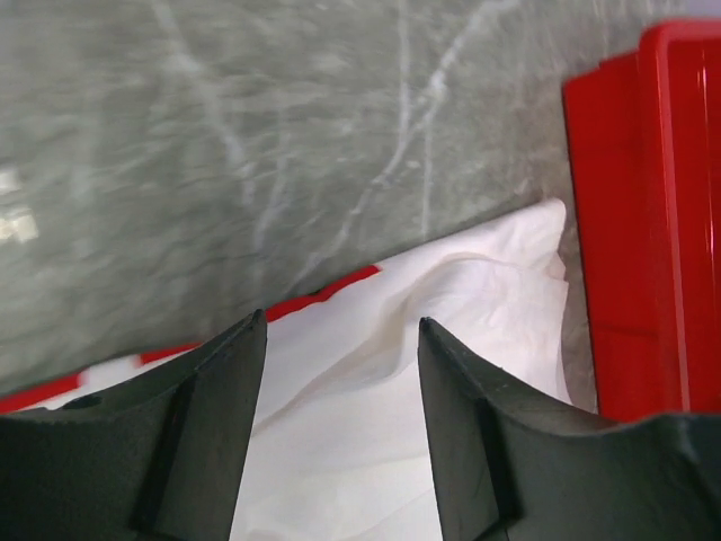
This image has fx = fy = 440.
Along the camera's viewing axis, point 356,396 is 25.3 cm out.
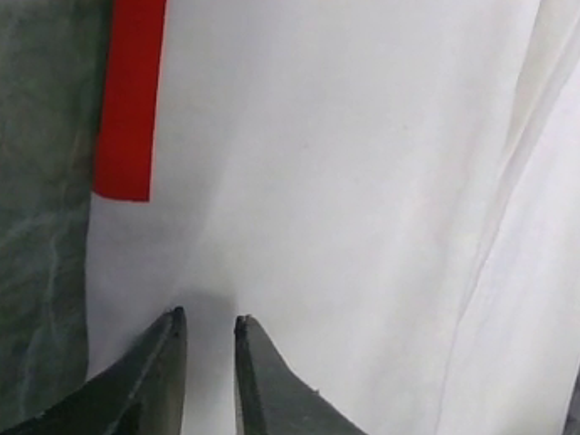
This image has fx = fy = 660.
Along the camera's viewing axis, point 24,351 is 12.9 cm out.
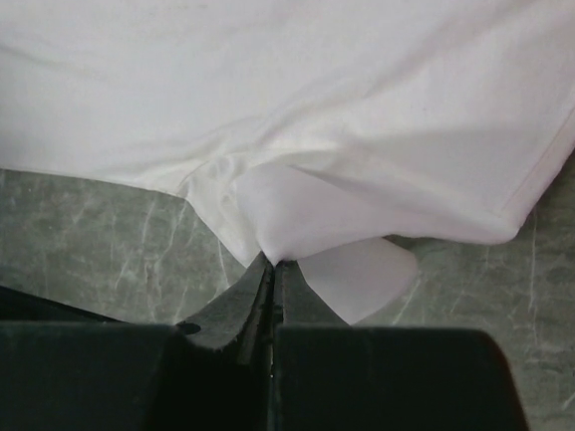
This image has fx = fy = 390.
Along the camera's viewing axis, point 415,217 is 21.7 cm out.
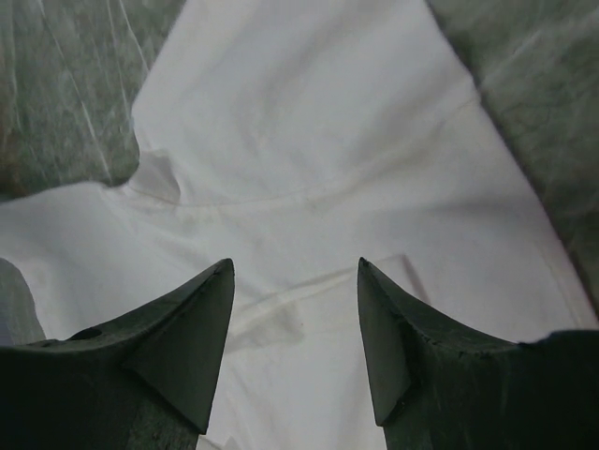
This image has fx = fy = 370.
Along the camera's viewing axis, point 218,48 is 22.3 cm out.
